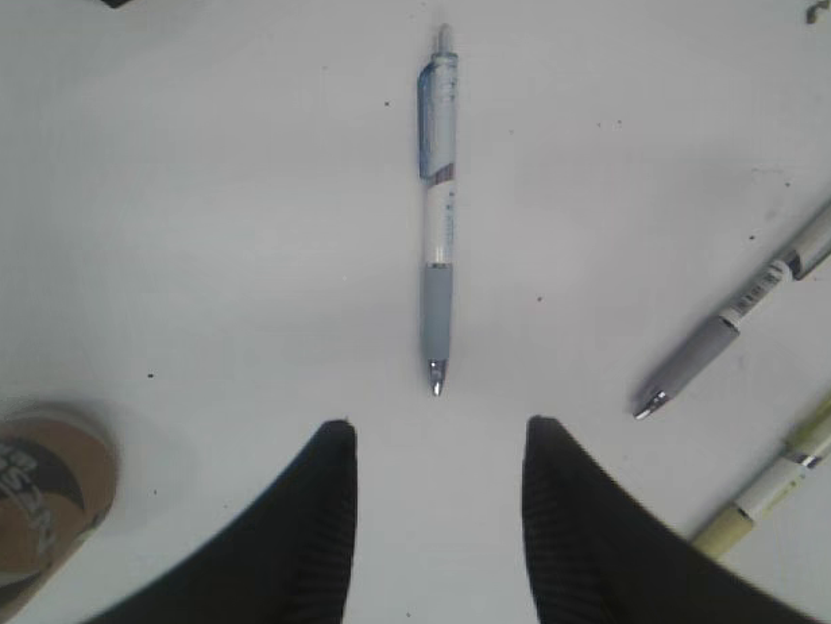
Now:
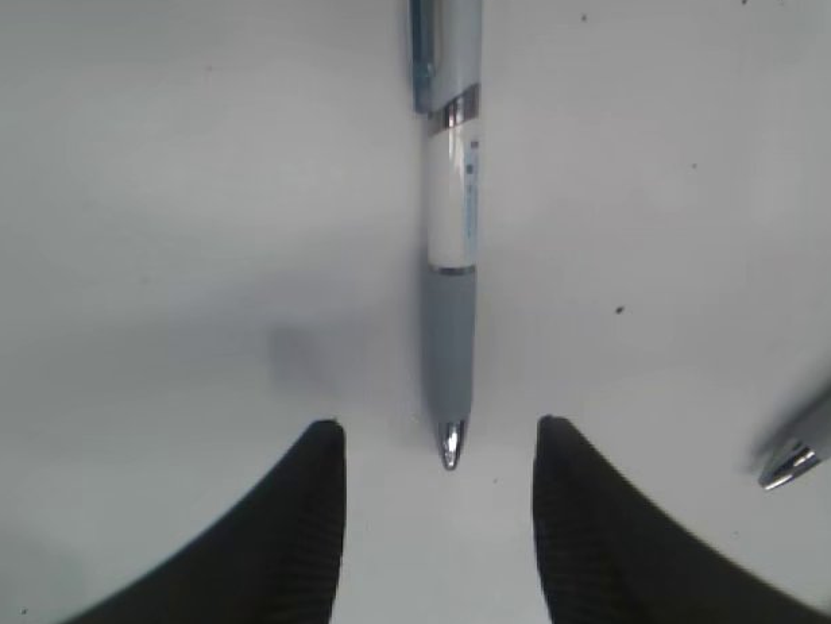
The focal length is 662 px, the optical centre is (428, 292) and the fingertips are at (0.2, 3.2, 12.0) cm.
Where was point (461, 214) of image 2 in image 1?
[444, 232]
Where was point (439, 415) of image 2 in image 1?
[429, 356]
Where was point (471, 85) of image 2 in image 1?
[450, 163]
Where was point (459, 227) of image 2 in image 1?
[443, 239]
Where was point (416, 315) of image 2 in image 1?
[417, 297]
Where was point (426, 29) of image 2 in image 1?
[427, 132]
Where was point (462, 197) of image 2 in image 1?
[444, 223]
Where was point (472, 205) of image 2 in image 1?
[450, 228]
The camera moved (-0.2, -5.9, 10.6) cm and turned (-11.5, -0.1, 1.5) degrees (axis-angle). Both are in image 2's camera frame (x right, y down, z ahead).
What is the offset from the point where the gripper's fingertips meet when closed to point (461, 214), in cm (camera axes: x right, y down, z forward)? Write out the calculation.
Same point in image 1: (444, 232)
Lens distortion: small
Corrected for the turn = (444, 232) rotated by (11.5, 0.1, -1.5) degrees = (442, 93)
Parallax in y = 93 − 214 = -121 px
Pixels from centre = 93 − 292 = -199 px
Depth = (focal length × move down − pixels from centre × move ahead) / parallax = (662 × (-5.9) − (-199) × 10.6) / (-121) = (-3905.8 − (-2109.4)) / (-121) = -1796.4 / (-121) = 14.8 cm
Right of the camera = (x − centre x) × depth / focal length = (461 − 428) × 14.8 / 662 = 0.7 cm
Down from the camera = (y − centre y) × depth / focal length = (214 − 292) × 14.8 / 662 = -1.7 cm
Offset = (right, down, depth) − fingertips = (0.7, -1.7, 14.8) − (0.2, 3.2, 12.0) = (0.5, -4.9, 2.8) cm
Would the fingertips close on that exact spot? no
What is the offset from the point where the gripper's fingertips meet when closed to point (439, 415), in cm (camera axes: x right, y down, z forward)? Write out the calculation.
Same point in image 1: (429, 356)
Lens distortion: small
Corrected for the turn = (429, 356) rotated by (11.5, 0.1, -1.5) degrees = (430, 223)
Parallax in y = 223 − 415 = -192 px
Pixels from centre = 223 − 292 = -69 px
Depth = (focal length × move down − pixels from centre × move ahead) / parallax = (662 × (-5.9) − (-69) × 10.6) / (-192) = (-3905.8 − (-731.4)) / (-192) = -3174.4 / (-192) = 16.5 cm
Right of the camera = (x − centre x) × depth / focal length = (439 − 428) × 16.5 / 662 = 0.3 cm
Down from the camera = (y − centre y) × depth / focal length = (415 − 292) × 16.5 / 662 = 3.1 cm
Offset = (right, down, depth) − fingertips = (0.3, 3.1, 16.5) − (0.2, 3.2, 12.0) = (0.1, -0.1, 4.5) cm
Would the fingertips close on that exact spot? no
